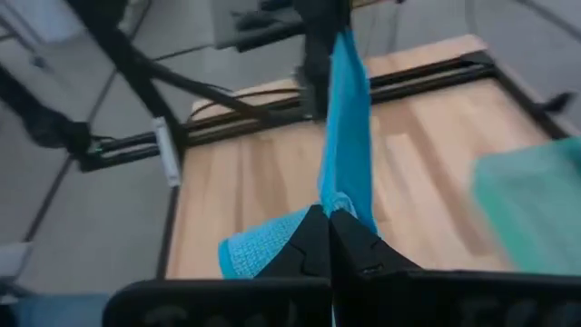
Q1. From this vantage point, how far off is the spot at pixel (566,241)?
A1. Looks like 42.1 cm.

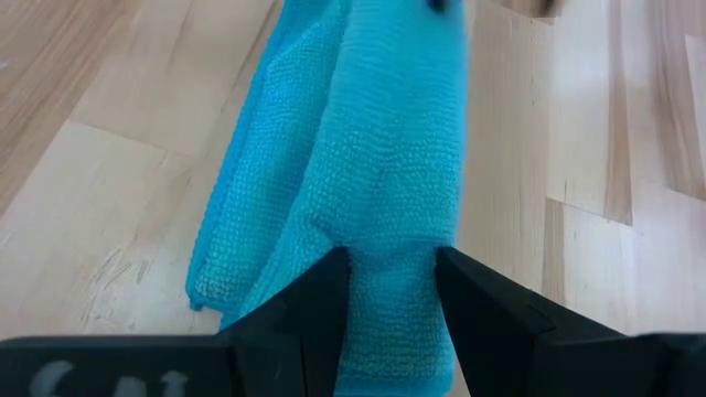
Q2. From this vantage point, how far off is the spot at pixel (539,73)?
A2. Looks like 16.8 cm.

